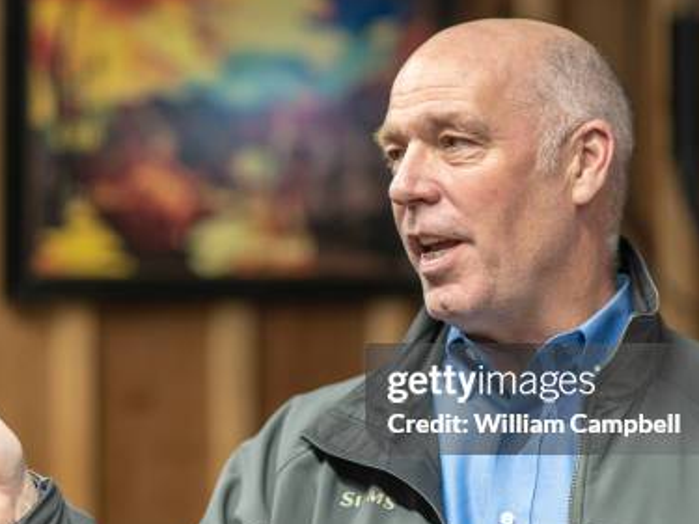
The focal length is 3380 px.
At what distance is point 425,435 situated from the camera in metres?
3.52

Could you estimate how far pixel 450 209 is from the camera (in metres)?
3.54

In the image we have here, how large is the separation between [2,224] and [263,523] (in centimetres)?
304

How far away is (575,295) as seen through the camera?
367 cm

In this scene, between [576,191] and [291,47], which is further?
[291,47]

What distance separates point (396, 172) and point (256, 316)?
3.30 meters

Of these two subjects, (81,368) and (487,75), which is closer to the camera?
(487,75)

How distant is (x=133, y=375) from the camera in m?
6.76

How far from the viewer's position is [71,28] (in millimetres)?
6548

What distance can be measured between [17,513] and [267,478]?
0.59m

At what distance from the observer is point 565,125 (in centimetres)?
364

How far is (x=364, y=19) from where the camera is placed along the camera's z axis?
278 inches

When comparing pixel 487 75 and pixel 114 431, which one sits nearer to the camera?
pixel 487 75

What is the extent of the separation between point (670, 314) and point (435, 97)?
413cm

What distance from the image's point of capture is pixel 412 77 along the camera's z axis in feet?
11.8

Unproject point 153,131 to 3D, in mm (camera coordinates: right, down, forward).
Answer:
(-388, -258, 6692)

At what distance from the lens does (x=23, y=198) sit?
256 inches

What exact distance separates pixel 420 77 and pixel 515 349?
31cm

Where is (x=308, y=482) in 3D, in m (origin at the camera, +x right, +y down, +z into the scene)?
(-0.04, 0.23, 3.54)

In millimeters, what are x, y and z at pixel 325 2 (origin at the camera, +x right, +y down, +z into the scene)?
(-50, -535, 6991)

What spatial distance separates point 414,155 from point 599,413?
349 millimetres
